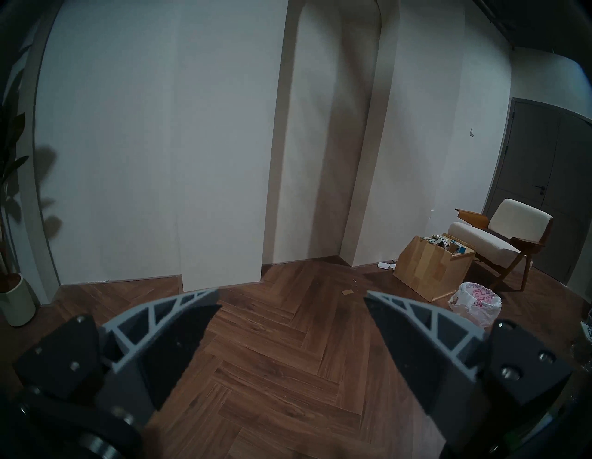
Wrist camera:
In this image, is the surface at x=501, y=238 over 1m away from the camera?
Yep

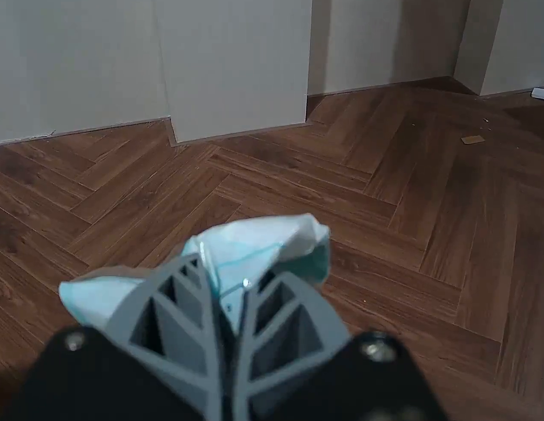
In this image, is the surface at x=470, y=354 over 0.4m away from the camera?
Yep

